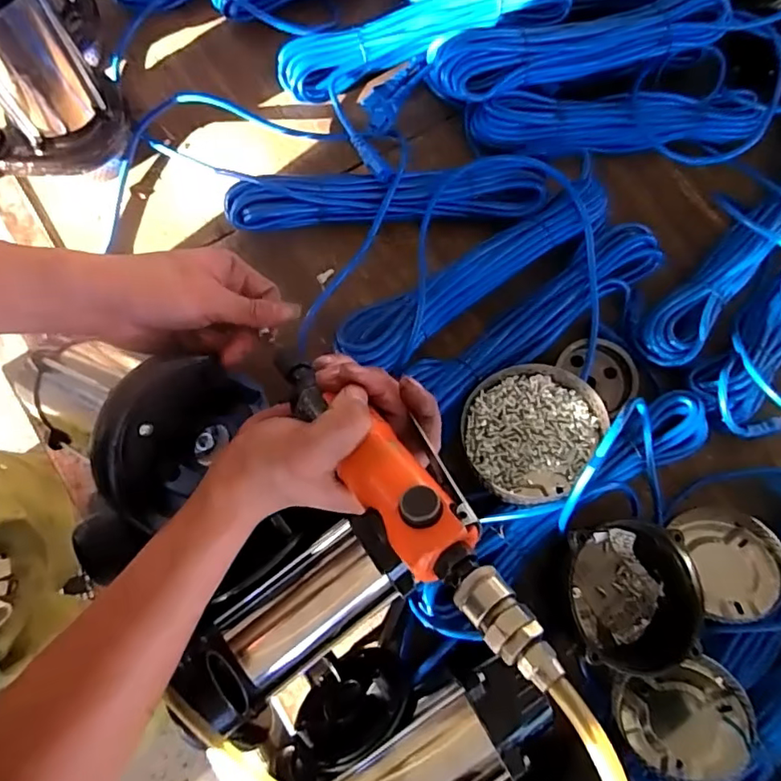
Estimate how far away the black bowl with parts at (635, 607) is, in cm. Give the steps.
Edges: (635, 522), (635, 674)
True size ≈ 14.0 cm
Apparent size = 674 - 522 = 152 px
Focal length ≈ 540 px
Depth = focal length × true size / apparent size = 540 × 14.0 / 152 = 49.7 cm
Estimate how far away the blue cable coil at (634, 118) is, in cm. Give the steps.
Edges: (466, 123), (762, 122)
True size ≈ 34.3 cm
Apparent size = √((762 - 466)² + (123 - 122)²) = 296 px
Depth = focal length × true size / apparent size = 540 × 34.3 / 296 = 62.6 cm
